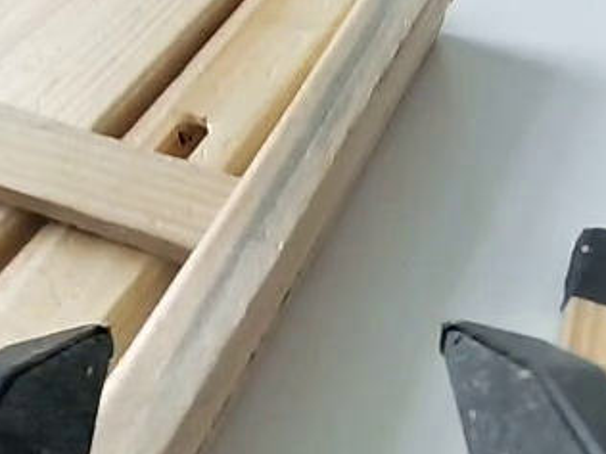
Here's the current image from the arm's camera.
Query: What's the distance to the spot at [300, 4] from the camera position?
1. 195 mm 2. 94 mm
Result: 1. 195 mm
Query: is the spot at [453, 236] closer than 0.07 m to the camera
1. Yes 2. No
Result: 2. No
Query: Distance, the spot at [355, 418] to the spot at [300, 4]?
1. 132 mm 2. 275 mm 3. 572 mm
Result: 1. 132 mm
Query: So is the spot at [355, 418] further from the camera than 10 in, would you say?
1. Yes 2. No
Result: 2. No
